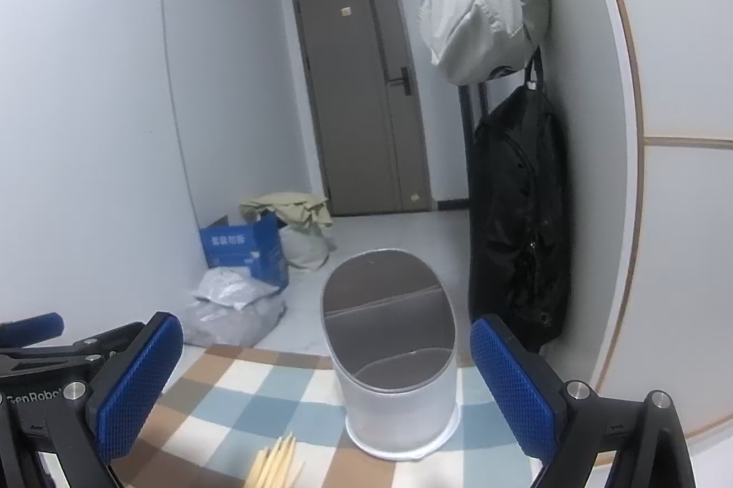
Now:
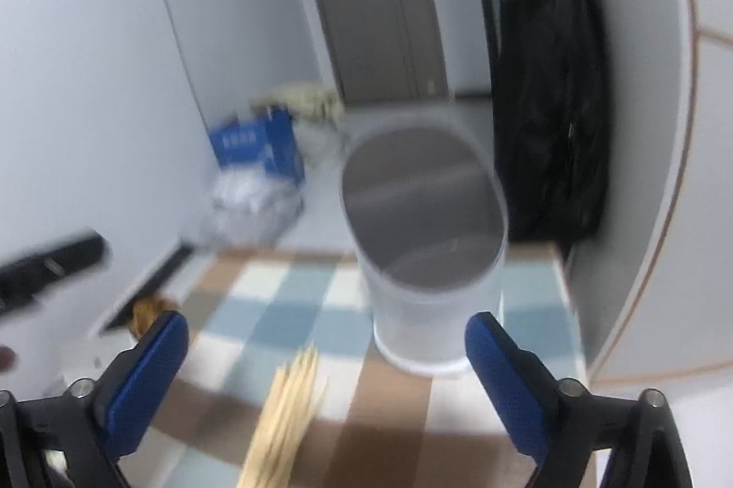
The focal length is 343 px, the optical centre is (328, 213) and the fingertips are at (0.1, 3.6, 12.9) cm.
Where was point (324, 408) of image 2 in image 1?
[299, 486]
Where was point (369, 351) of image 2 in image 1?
[341, 440]
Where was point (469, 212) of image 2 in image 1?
[428, 327]
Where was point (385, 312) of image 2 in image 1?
[356, 406]
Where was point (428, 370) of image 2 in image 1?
[393, 455]
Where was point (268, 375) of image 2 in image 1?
[250, 456]
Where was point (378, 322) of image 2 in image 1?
[349, 416]
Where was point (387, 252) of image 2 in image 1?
[358, 361]
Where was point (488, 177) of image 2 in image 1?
[446, 297]
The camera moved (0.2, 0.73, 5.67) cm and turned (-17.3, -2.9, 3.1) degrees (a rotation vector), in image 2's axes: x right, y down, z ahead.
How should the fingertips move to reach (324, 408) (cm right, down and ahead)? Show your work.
Same point in image 1: (299, 486)
Lens distortion: too large to triangulate
Depth ≈ 25.1 cm
Right of the camera ≈ -0.3 cm
Down from the camera ≈ 16.2 cm
From the fingertips = (right, down, depth) - fingertips = (-0.3, 16.2, 25.1) - (0.1, 3.6, 12.9) = (-0.4, 12.6, 12.2) cm
Between the fingers? no
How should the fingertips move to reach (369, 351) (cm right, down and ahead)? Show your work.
Same point in image 1: (341, 440)
Lens distortion: too large to triangulate
Depth ≈ 29.5 cm
Right of the camera ≈ 3.7 cm
Down from the camera ≈ 12.6 cm
From the fingertips = (right, down, depth) - fingertips = (3.7, 12.6, 29.5) - (0.1, 3.6, 12.9) = (3.6, 9.0, 16.6) cm
Between the fingers? no
